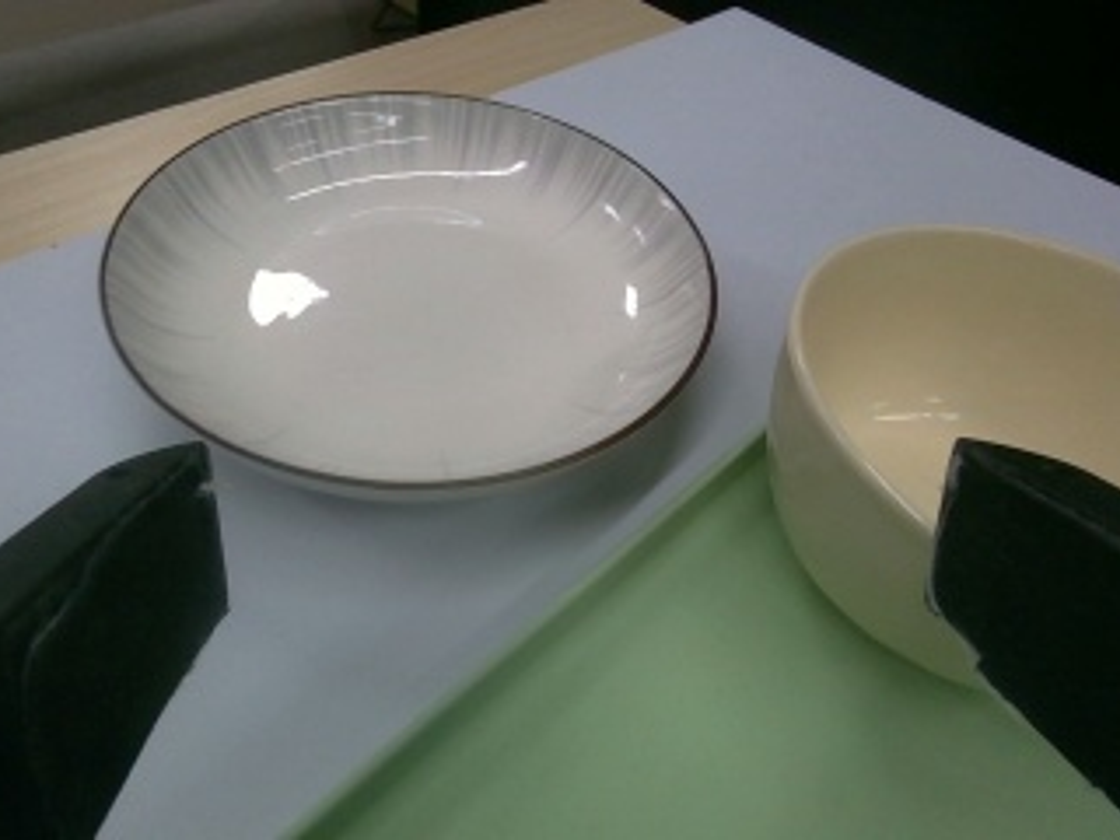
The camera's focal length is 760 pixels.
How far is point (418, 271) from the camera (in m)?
0.26
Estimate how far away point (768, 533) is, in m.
0.21
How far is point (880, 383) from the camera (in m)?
0.22
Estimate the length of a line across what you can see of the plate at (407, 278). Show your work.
Real span: about 17.6 cm
Edges: (99, 290), (715, 290)
Span in pixels = 715 - 99 = 616 px
